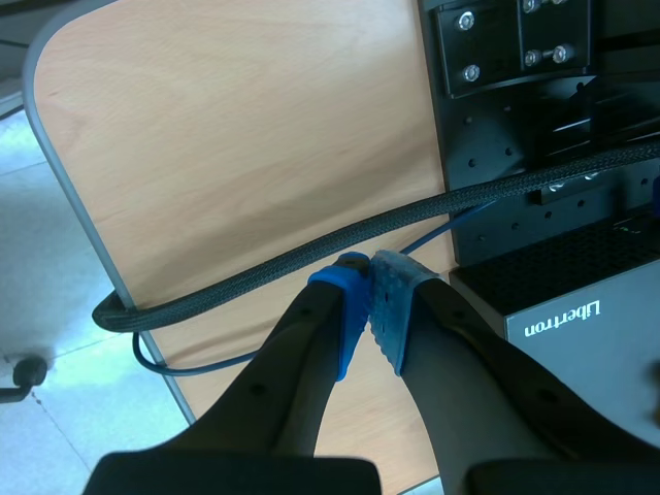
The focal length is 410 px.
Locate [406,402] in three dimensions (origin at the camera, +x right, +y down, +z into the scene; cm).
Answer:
(6.7, 13.4, 36.9)

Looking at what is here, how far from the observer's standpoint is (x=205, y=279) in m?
0.284

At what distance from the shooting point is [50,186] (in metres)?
0.964

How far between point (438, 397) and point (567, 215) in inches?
11.37

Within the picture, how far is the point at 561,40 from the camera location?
8.98 inches

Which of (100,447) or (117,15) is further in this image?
(100,447)

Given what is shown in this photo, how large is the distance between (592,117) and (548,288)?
0.111 metres

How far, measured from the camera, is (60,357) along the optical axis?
1.108 metres

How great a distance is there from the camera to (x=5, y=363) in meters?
1.083

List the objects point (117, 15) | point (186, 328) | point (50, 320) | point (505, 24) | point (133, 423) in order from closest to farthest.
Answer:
point (117, 15)
point (505, 24)
point (186, 328)
point (50, 320)
point (133, 423)

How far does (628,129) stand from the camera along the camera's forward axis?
239 mm

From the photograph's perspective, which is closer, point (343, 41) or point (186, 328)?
point (343, 41)

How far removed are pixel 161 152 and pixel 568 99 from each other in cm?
28.1

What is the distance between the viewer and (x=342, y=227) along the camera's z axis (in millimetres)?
293

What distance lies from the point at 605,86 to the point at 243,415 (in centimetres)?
26.3

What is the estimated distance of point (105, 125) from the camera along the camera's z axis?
23.8cm

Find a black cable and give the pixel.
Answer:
(302,255)

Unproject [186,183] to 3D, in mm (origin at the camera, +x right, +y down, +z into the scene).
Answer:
(-94, -46, 259)
